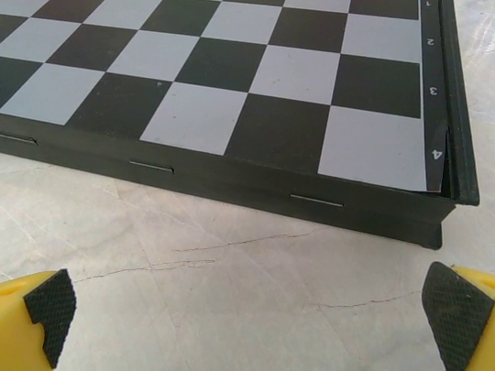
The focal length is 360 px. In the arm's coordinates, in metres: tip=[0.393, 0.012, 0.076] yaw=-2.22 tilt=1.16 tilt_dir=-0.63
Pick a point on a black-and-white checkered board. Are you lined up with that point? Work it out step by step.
Black-and-white checkered board: pixel (213, 87)
Where the gripper would land if it went straight down: (256, 347)
Offset right in the image ~ -0.019 m
Offset up in the image ~ 0.109 m
Image right, in the arm's axes = (cos(yaw), sin(yaw)) = (cos(-2.22), sin(-2.22)) = (-0.605, -0.797)
Image up, in the arm's axes = (-sin(yaw), cos(yaw)) = (0.797, -0.605)
Move = offset right * image right + offset up * image up = -0.019 * (-0.605, -0.797) + 0.109 * (0.797, -0.605) = (0.098, -0.051) m
Target = tip + move = (0.393, 0.012) + (0.098, -0.051) = (0.491, -0.039) m
Distance to move = sqrt(0.098**2 + (-0.051)**2) = 0.110 m
Lined up (within 0.02 m)? 0.110 >= 0.02, so no
